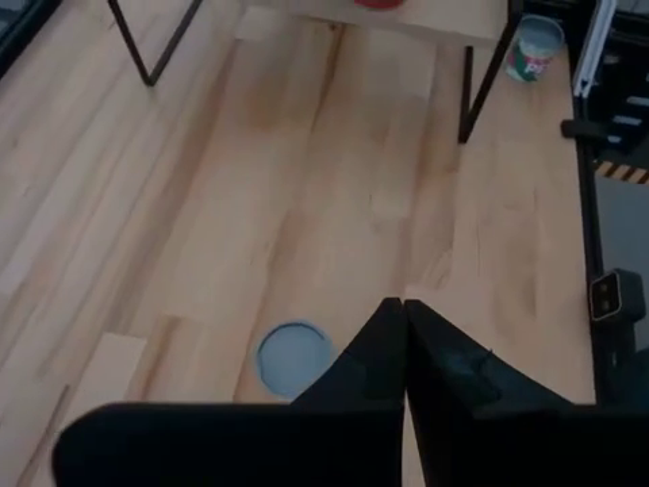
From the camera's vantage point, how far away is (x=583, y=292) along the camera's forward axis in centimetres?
44.8

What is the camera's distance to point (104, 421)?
0.036 metres

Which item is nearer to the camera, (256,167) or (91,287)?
(91,287)

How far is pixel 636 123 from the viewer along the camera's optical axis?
704 millimetres

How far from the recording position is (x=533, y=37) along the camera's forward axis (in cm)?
56.0

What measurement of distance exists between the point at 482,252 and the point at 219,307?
0.282 m

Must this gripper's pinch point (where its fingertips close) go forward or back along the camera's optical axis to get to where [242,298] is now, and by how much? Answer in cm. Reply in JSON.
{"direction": "forward", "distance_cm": 33.6}

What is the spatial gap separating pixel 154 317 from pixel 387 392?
0.413 m

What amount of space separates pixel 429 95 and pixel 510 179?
15.8cm

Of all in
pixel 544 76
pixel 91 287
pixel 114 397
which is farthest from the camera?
pixel 544 76

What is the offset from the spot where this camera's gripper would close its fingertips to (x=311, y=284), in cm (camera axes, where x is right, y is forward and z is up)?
(-3.3, 34.4, -2.2)

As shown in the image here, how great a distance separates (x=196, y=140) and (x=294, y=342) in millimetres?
291

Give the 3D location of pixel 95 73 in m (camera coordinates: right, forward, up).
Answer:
(-0.286, 0.578, 0.213)

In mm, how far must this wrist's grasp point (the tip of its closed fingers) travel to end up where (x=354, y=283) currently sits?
346

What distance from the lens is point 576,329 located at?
43.1cm

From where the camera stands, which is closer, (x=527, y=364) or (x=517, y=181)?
(x=527, y=364)

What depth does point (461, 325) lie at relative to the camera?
0.432 meters

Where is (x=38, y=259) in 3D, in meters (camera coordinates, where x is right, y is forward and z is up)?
(-0.282, 0.461, -0.016)

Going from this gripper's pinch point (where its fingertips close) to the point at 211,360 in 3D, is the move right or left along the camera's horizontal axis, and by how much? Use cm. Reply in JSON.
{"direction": "left", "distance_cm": 12.4}

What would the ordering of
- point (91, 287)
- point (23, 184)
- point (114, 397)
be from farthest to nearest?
point (23, 184)
point (91, 287)
point (114, 397)

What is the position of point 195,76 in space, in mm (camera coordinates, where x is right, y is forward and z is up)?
(-164, 580, 214)

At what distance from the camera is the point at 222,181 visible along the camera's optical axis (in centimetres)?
50.7

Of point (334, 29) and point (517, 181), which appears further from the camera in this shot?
point (334, 29)

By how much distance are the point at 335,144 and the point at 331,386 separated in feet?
1.612

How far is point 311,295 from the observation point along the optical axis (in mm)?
446

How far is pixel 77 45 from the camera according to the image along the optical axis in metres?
0.600

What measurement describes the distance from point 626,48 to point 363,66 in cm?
39.9
